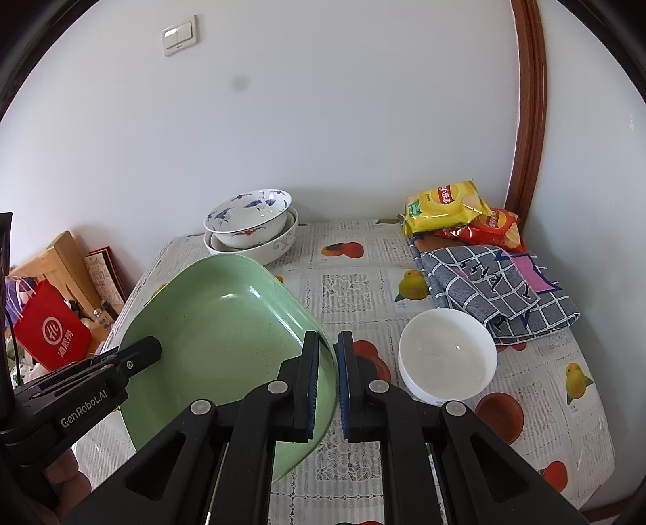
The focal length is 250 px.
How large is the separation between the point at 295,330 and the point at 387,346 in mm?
222

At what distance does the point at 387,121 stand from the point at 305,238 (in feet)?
1.042

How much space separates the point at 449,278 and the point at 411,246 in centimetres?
15.8

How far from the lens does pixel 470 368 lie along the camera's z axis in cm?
25.5

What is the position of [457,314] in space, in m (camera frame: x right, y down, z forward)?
(0.163, 0.049, 0.283)

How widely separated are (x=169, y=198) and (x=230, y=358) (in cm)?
59.4

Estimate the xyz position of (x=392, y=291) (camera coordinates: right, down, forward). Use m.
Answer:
(0.106, 0.027, 0.400)

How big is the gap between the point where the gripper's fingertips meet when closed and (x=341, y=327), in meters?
0.231

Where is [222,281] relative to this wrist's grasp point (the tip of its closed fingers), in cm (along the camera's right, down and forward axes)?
(-7.0, -3.3, 2.2)

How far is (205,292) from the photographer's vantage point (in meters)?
0.151

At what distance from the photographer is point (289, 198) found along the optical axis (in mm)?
464

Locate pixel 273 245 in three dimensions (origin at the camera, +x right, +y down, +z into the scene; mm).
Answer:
(-93, -51, 418)

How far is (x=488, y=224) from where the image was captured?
42.9 cm

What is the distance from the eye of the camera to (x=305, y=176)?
1.733ft

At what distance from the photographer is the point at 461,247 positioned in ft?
1.307

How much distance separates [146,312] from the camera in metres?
0.133

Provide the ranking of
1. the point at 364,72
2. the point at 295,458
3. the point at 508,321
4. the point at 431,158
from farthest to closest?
the point at 431,158 → the point at 364,72 → the point at 508,321 → the point at 295,458

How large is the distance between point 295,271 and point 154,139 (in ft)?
1.595

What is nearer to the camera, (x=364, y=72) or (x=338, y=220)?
(x=364, y=72)

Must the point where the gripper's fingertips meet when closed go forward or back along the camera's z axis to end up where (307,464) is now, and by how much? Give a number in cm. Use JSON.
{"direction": "forward", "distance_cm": 8.6}

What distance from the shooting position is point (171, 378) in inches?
5.04

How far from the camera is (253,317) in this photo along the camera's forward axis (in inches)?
5.62

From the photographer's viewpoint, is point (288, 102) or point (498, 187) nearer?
point (288, 102)

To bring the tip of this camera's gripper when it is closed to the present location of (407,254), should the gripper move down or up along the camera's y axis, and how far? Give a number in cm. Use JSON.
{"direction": "up", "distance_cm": 7.8}

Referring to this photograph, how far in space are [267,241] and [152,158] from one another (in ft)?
1.318

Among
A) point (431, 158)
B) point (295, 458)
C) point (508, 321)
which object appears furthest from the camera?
point (431, 158)

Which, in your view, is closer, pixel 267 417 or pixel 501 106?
pixel 267 417
